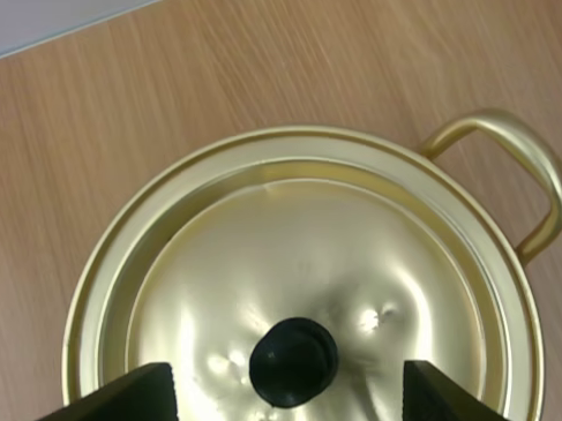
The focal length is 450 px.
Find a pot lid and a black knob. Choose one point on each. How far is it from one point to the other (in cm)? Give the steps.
Pot lid: at (305, 248), depth ≈ 17.0 cm
Black knob: at (293, 363), depth ≈ 13.9 cm
Gap in the image plane ≈ 3.7 cm
Depth gap = 17.0 − 13.9 = 3.1 cm
Total distance = √(gap in the image plane² + depth gap²) = √(3.7² + 3.1²) = 4.8 cm
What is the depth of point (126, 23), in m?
0.24
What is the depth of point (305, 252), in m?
0.17
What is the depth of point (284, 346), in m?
0.14
